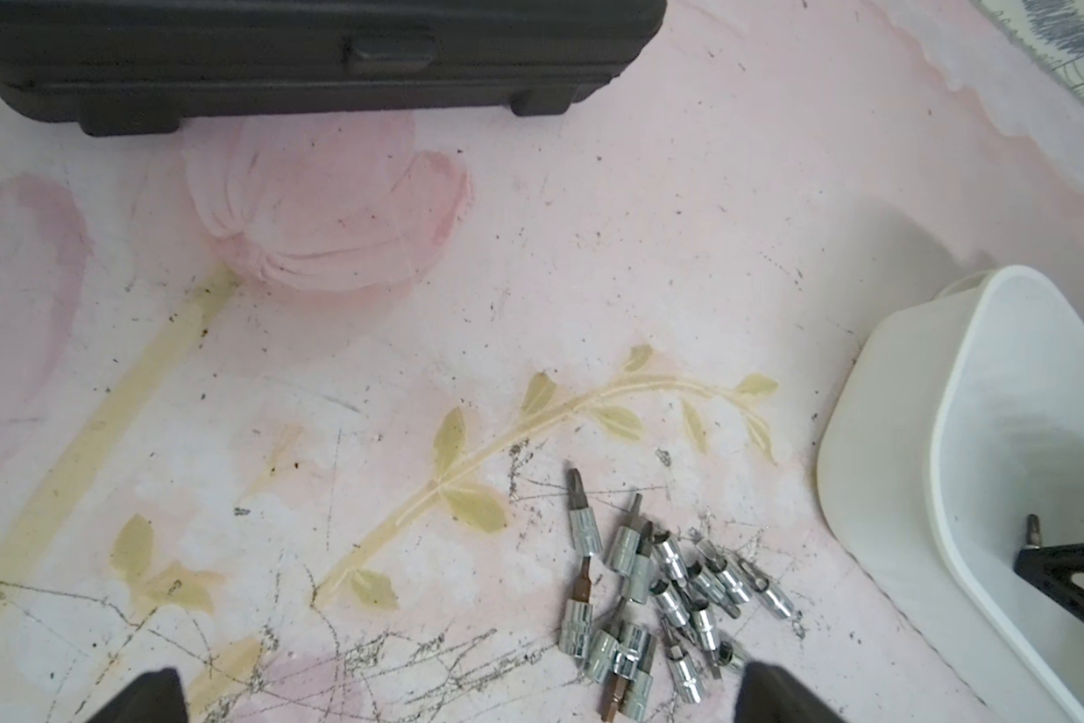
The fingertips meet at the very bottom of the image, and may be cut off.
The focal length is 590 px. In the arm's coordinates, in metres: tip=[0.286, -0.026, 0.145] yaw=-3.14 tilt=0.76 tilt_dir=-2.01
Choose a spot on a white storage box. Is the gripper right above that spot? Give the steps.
White storage box: pixel (988, 424)
Where the gripper would land: (327, 592)
Offset right in the image ≈ 0.399 m
Offset up in the image ≈ 0.072 m
Image right, in the arm's axes = (cos(yaw), sin(yaw)) = (cos(-3.14), sin(-3.14)) = (-1.000, -0.002)
Image up, in the arm's axes = (-sin(yaw), cos(yaw)) = (0.002, -1.000)
Move = offset right * image right + offset up * image up = 0.399 * (-1.000, -0.002) + 0.072 * (0.002, -1.000) = (-0.399, -0.073) m
Target = tip + move = (0.286, -0.026) + (-0.399, -0.073) = (-0.113, -0.099) m
Length of the move = sqrt((-0.399)^2 + (-0.073)^2) = 0.406 m
Lined up (within 0.02 m)? 0.406 >= 0.02, so no
